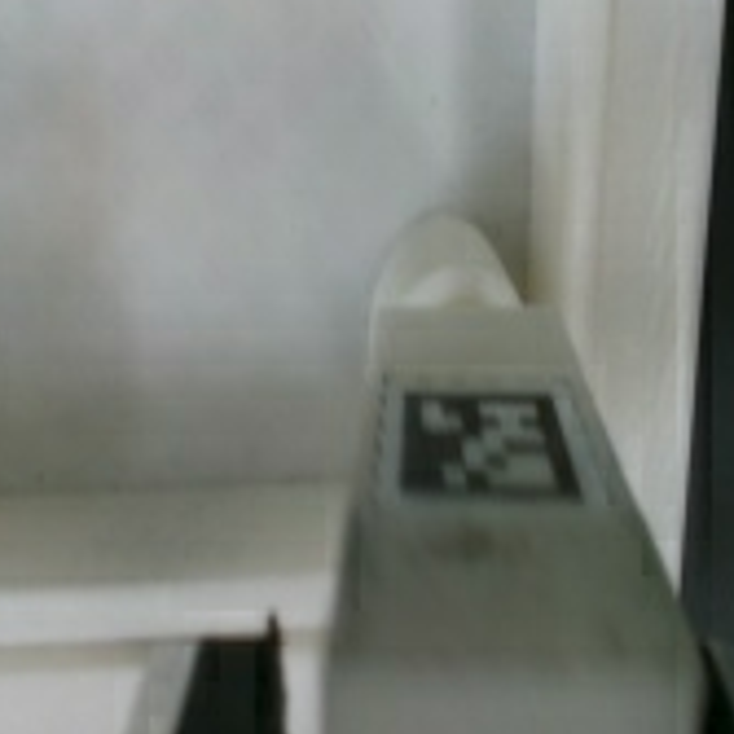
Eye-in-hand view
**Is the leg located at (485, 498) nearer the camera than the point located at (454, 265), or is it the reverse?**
The leg.

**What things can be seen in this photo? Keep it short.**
A pale block-like part with a rounded end and a tag, a pale surface with raised edges, and dark areas at the edges.

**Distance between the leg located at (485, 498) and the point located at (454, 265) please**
5.4cm.

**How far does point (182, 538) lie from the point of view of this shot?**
15.1cm.

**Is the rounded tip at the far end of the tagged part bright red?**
No, it's off-white.

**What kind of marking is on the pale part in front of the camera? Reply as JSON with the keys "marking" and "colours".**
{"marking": "square fiducial tag", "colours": ["black", "white"]}

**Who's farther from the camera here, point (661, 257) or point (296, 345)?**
Point (296, 345).

